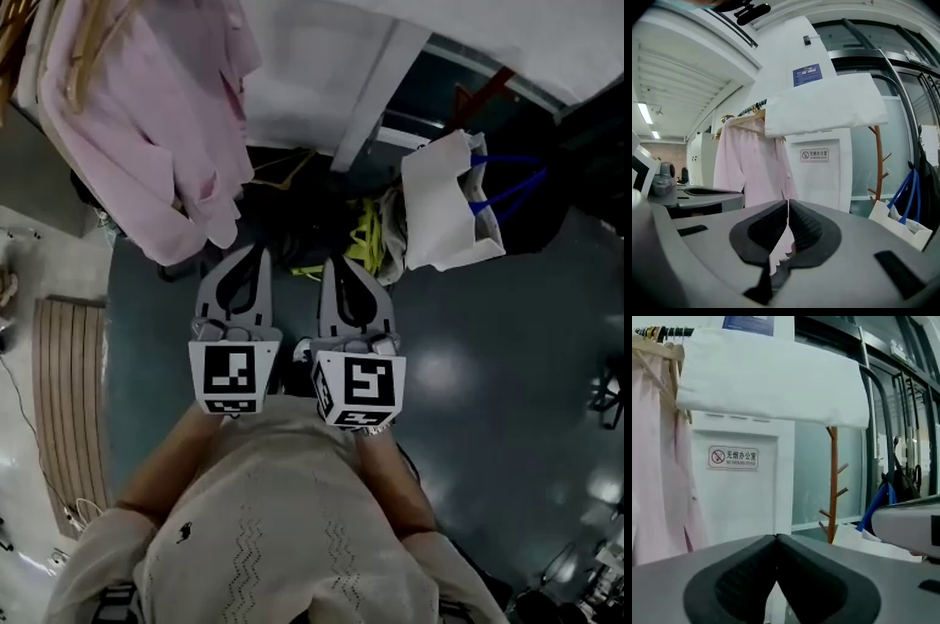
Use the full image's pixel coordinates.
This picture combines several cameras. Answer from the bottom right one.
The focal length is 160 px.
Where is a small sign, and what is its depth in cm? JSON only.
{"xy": [732, 456], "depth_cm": 78.5}
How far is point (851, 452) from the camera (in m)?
1.452
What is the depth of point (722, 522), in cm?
75.3
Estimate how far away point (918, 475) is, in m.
1.670
